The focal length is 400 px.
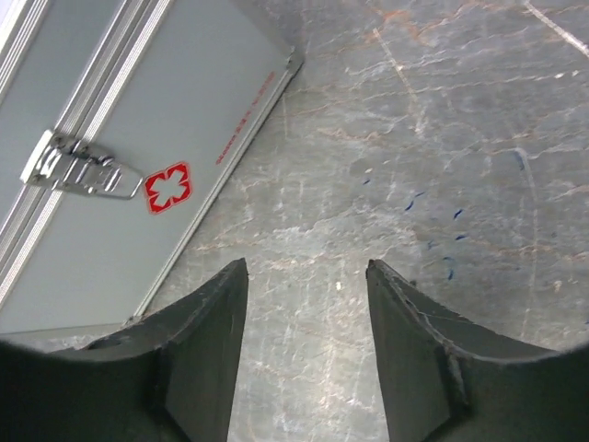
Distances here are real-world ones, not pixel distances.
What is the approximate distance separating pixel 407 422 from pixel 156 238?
234 millimetres

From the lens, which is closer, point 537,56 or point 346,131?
point 537,56

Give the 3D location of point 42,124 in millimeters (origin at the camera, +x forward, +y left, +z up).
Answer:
(187, 116, 44)

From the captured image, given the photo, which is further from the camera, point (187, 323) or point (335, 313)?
point (335, 313)

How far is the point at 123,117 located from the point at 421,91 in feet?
0.564

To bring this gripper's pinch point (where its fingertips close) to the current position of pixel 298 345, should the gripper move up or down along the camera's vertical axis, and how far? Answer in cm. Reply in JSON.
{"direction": "down", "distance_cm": 6.3}

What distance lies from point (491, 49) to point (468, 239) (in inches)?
4.41

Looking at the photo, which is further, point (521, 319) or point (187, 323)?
point (521, 319)

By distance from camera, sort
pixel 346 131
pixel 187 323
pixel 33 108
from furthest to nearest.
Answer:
pixel 346 131 > pixel 33 108 > pixel 187 323

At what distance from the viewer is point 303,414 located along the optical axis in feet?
0.811

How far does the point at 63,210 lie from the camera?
21.8cm

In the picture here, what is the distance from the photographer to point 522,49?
0.217 metres

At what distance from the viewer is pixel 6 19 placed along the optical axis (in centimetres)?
16.1

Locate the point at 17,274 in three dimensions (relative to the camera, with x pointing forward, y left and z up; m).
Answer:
(0.221, 0.150, -0.029)

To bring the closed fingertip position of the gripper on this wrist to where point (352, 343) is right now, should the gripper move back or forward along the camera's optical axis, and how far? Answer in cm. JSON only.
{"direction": "forward", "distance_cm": 9.0}

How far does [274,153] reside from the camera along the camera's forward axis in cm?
28.7

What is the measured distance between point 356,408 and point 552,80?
0.702ft

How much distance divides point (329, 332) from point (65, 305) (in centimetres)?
17.0

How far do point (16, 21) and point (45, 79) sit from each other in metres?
0.024

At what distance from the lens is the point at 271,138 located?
0.954ft

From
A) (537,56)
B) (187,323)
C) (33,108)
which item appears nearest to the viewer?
(187,323)

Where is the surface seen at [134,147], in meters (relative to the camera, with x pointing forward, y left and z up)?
(0.227, 0.089, 0.041)

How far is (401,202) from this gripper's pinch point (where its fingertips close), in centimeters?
11.0

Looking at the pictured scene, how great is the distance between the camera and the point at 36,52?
0.557ft

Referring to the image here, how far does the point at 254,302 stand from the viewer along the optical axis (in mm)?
277

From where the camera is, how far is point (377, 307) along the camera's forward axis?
123 mm

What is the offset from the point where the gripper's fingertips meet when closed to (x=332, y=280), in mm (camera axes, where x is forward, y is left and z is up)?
(102, -20, -20)
